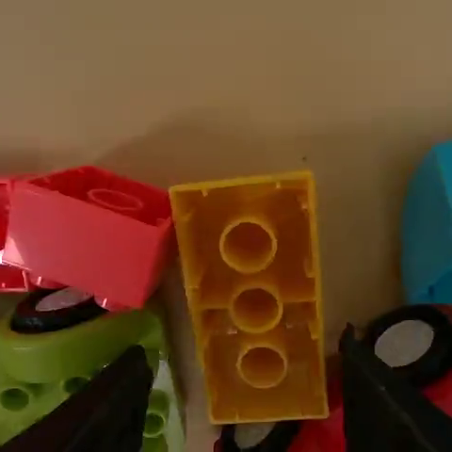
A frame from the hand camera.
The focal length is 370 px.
Sliding the red block at (90, 235) away from the yellow block at (259, 300)? Push it left or right, as the camera sees it?
Left.
An instruction says 'move ___ from the red block at (90, 235) to reach the yellow block at (259, 300)' in the camera's view. Which word would make it wrong, right or left?
Left.
